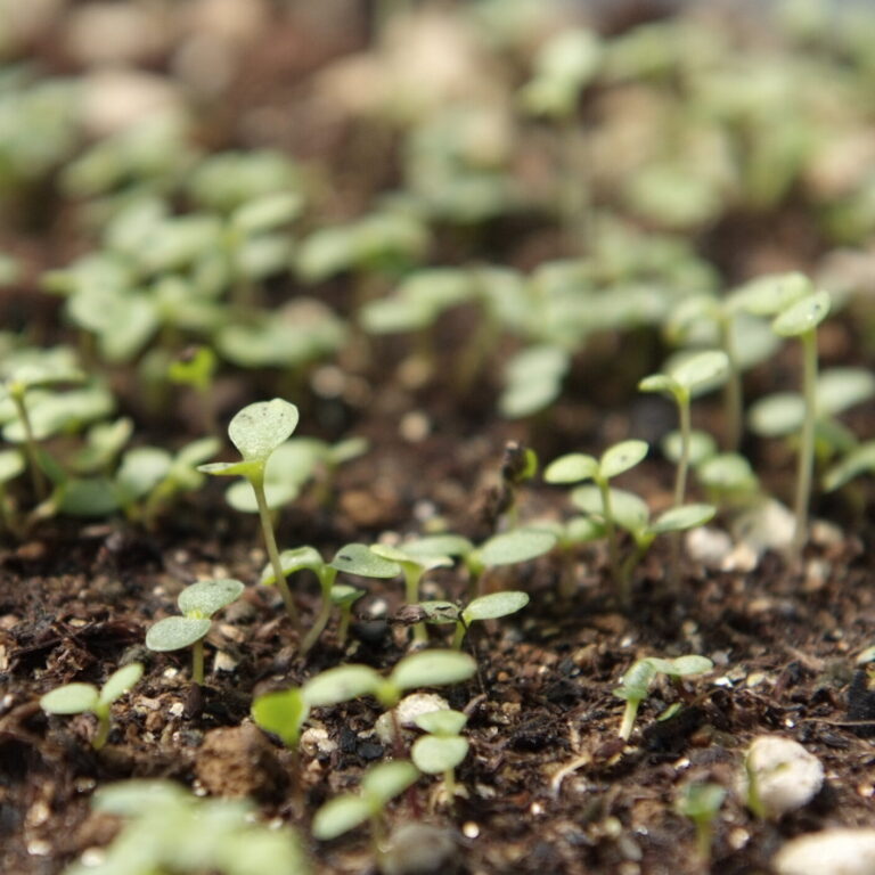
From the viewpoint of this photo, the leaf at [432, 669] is 13.4 centimeters away.
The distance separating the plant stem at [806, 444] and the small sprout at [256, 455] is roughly 5.8 centimeters.
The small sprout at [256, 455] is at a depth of 14.7 centimeters.
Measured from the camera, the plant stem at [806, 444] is 16.7 centimeters away.
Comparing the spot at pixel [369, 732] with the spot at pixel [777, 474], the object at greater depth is the spot at pixel [777, 474].
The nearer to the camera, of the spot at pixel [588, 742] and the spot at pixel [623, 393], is the spot at pixel [588, 742].
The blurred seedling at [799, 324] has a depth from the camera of 15.4 centimeters.
